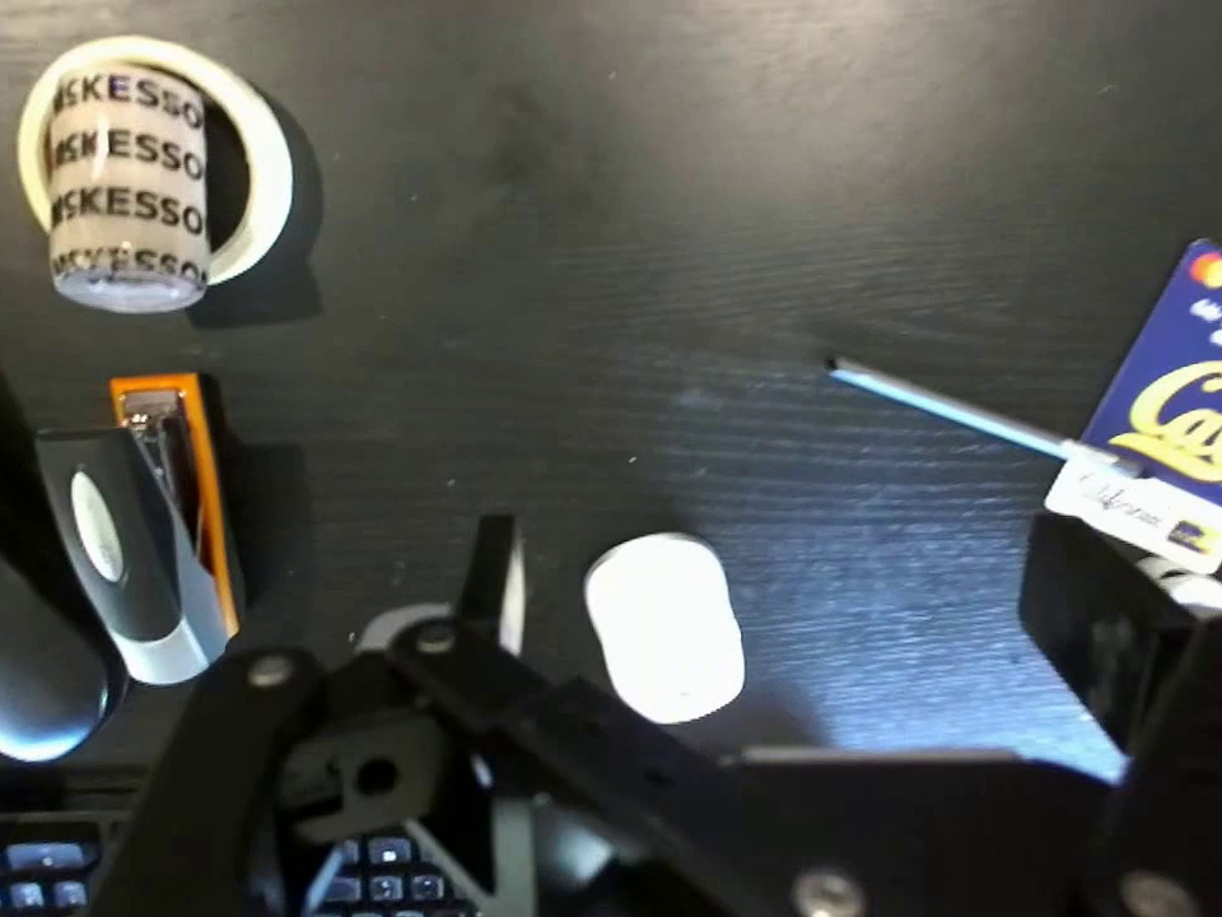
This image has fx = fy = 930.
Hauling the white mouse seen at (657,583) over to the stapler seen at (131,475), which side of the white mouse is the leading side, right or left?

Left

If this photo were rotated 90 degrees counterclockwise, would the stapler end up above or below the white mouse?

Below

